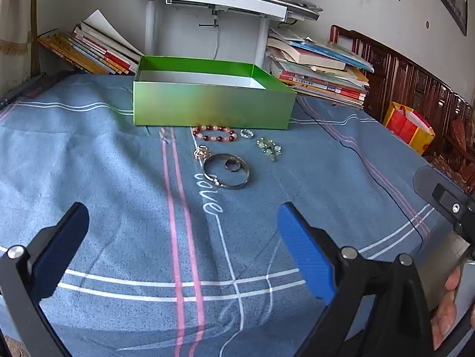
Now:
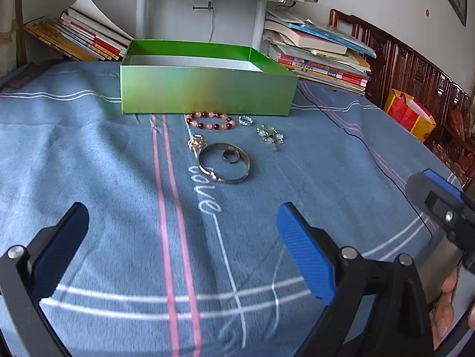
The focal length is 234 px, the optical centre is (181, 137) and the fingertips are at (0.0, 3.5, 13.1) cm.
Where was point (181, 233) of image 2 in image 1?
[188, 229]
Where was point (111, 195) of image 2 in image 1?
[126, 197]
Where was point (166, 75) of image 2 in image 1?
[175, 91]
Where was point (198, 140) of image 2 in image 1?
[203, 150]
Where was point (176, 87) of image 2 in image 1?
[183, 103]
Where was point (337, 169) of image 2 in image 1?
[330, 179]
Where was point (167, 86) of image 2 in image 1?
[175, 101]
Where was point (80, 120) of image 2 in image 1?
[95, 131]
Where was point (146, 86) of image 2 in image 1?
[156, 101]
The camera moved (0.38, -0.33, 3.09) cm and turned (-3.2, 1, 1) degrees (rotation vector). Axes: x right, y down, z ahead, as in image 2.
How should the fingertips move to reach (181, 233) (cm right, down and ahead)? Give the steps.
Match in image 1: (188, 229)
Lens distortion: small
Without the rotation = (188, 229) rotated by (3.2, -1, -1) degrees = (185, 214)
Shift in y = 214 − 233 = -19 px
Pixels from centre = 214 − 137 = 77 px
Depth = (focal length × move down − pixels from centre × move ahead) ÷ shift = (234 × (-0.33) − 77 × 3.09) ÷ (-19) = (-77.22 − 237.93) ÷ (-19) = -315.15 ÷ (-19) = 16.6 cm
Right of the camera ≈ 0.0 cm
Down from the camera ≈ 7.2 cm
From the fingertips = (right, down, depth) − fingertips = (0.0, 7.2, 16.6) − (0.0, 3.5, 13.1) = (0.0, 3.7, 3.5) cm
Between the fingers? no
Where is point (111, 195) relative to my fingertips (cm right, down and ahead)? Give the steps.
Match in image 1: (126, 197)
Lens distortion: too large to triangulate
Estimated depth ≈ 20.0 cm
Right of the camera ≈ -6.3 cm
Down from the camera ≈ 5.2 cm
From the fingertips = (right, down, depth) − fingertips = (-6.3, 5.2, 20.0) − (0.0, 3.5, 13.1) = (-6.3, 1.7, 6.9) cm
Between the fingers? no
